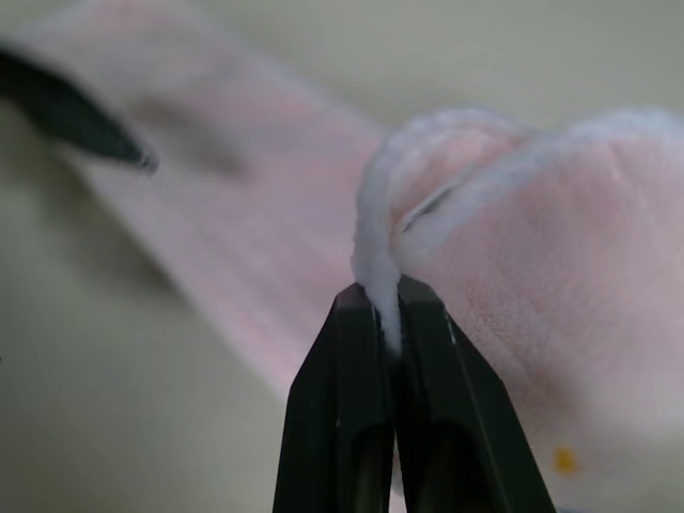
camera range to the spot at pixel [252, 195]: 19.6 cm
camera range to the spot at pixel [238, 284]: 17.5 cm
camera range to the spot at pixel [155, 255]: 18.5 cm
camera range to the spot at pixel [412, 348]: 6.6 cm
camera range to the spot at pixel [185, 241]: 18.7 cm
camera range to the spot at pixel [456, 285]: 10.2 cm
